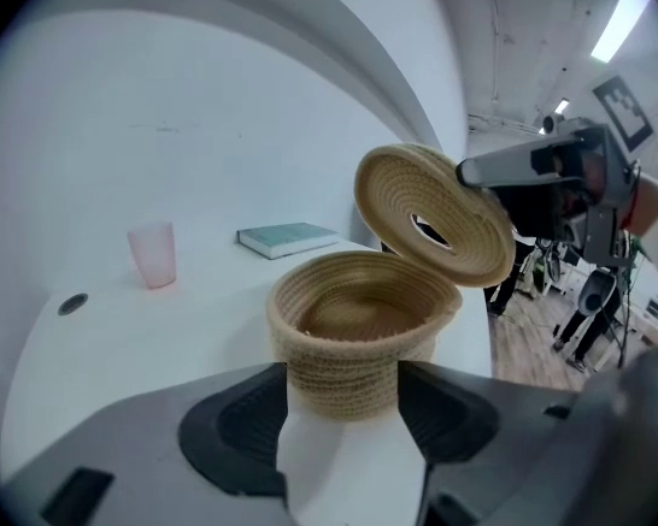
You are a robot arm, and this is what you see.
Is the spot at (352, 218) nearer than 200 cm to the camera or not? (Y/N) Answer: Y
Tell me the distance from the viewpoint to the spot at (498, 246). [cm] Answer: 13.7
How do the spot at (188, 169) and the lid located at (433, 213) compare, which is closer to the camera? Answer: lid located at (433, 213)
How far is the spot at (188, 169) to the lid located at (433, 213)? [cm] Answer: 48.9
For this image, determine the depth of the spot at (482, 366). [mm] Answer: 169
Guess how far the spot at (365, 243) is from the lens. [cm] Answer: 111.4
